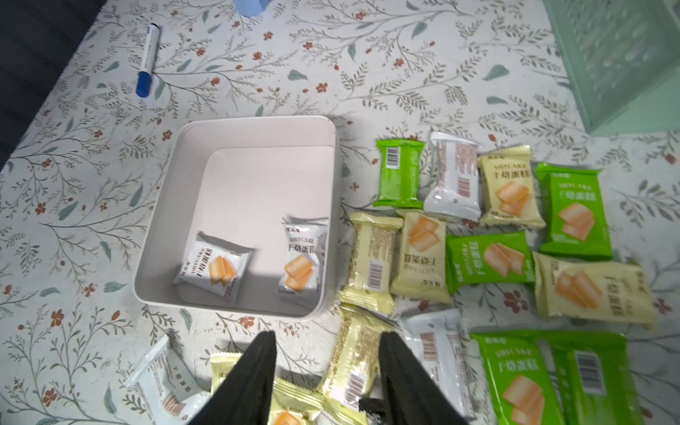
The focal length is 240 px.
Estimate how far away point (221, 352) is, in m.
0.235
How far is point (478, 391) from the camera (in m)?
0.205
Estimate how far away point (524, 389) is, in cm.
18.9
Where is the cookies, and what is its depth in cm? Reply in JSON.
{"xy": [575, 211], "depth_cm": 22.4}
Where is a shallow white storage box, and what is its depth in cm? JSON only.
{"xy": [173, 206], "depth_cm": 26.8}
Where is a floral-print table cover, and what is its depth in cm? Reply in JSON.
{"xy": [258, 73], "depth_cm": 36.6}
